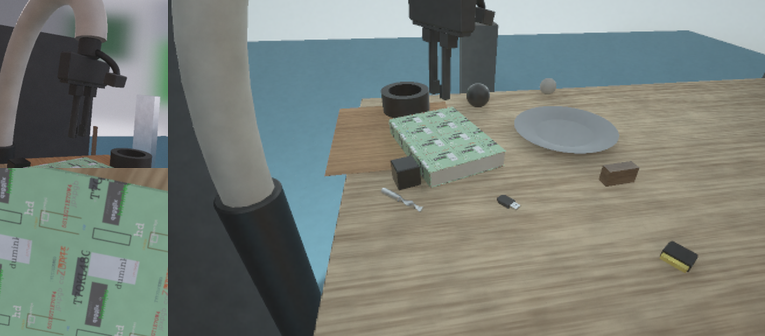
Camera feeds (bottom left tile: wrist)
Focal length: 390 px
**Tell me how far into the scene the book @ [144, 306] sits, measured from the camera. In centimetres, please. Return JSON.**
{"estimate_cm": 19.2}

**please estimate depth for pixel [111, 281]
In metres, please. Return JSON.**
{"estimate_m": 0.192}

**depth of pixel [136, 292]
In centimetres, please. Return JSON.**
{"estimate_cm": 19.1}

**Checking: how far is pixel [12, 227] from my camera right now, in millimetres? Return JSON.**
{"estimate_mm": 195}

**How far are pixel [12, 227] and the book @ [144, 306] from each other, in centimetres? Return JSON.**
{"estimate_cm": 7.5}

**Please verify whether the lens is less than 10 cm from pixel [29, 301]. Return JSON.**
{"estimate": false}

